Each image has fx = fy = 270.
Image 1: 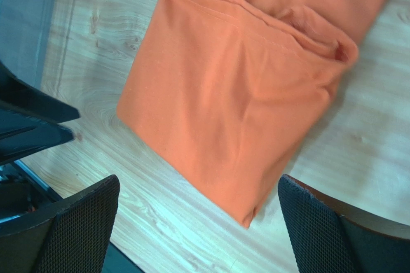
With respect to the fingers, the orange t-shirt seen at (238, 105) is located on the right.
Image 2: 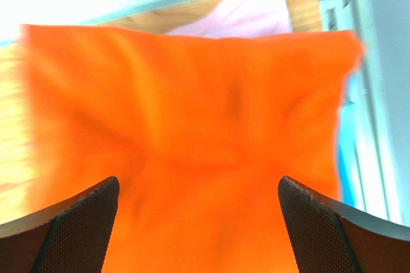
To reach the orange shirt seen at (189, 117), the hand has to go left.
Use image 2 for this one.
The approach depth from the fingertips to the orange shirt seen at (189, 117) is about 4.2 inches.
